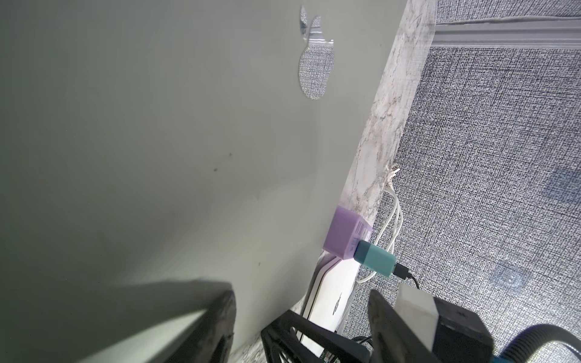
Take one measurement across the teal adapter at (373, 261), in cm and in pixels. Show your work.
Actual size ≈ 2.8 cm
Edge pixels: (369, 269), (381, 248)
Apparent size = √((381 − 369)² + (269 − 248)²) = 24 px
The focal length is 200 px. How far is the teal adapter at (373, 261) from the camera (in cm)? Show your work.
Depth = focal length × actual size / apparent size = 200 × 2.8 / 24 = 23.3 cm
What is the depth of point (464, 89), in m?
0.506
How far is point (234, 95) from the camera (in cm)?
6.3
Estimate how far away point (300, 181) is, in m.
0.116
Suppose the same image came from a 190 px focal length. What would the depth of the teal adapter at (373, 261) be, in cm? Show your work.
Depth = focal length × actual size / apparent size = 190 × 2.8 / 24 = 22.2 cm
